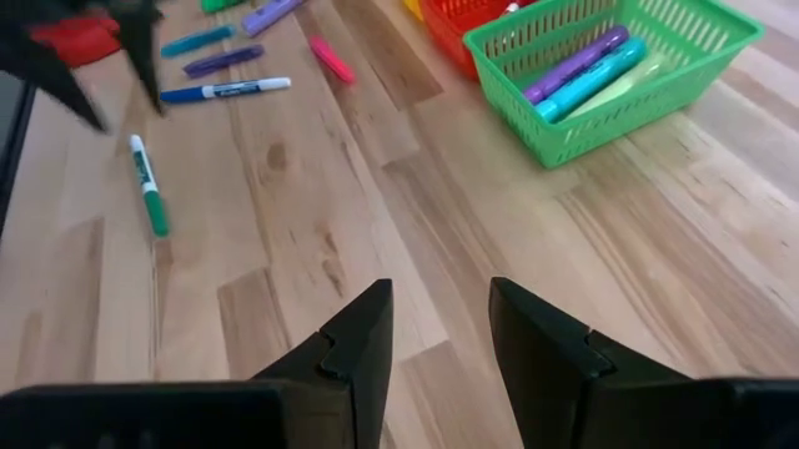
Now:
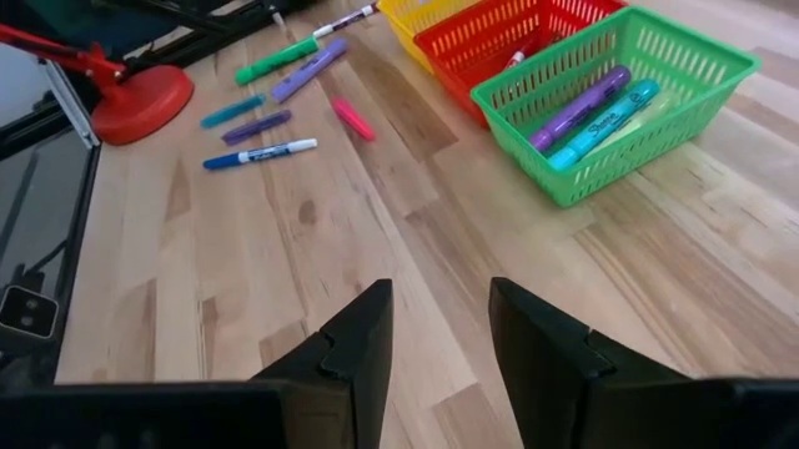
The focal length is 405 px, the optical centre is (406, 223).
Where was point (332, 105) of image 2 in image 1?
[309, 43]
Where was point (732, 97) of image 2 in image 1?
[728, 67]
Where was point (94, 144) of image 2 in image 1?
hidden
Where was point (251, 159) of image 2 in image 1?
[216, 94]
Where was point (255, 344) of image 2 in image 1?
[213, 291]
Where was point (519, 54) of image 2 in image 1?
[514, 5]
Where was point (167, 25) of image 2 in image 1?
out of view
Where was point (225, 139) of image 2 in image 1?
[187, 70]
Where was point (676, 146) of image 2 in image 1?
[666, 114]
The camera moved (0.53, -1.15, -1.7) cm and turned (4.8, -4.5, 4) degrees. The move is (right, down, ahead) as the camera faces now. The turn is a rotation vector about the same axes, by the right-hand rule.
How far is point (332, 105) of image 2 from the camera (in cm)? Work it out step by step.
Match in image 1: (309, 43)
Lens distortion: small
With the camera's turn undone = (309, 43) rotated by (-4.8, 4.5, -4) degrees = (334, 90)
Disparity in y = 90 - 105 = -15 px
Pixels from centre = 90 - 223 = -133 px
Depth = (focal length × move down - pixels from centre × move ahead) / disparity = (405 × (-1.15) - (-133) × (-1.7)) / (-15) = (-465.75 - 226.1) / (-15) = -691.85 / (-15) = 46.1 cm
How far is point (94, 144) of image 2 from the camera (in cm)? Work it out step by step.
Match in image 1: hidden, so can't triangulate
Depth by eye ≈ 57.3 cm
